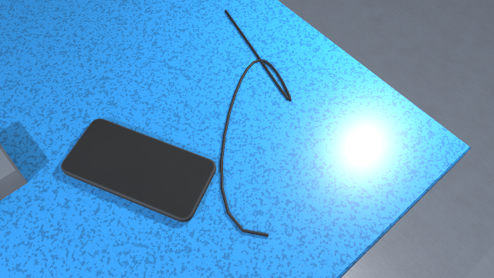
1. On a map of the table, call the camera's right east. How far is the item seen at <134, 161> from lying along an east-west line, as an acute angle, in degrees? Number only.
22
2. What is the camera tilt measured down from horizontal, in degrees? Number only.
58
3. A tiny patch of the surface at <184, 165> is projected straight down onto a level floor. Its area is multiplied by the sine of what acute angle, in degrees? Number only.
90
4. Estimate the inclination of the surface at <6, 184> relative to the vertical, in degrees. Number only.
0
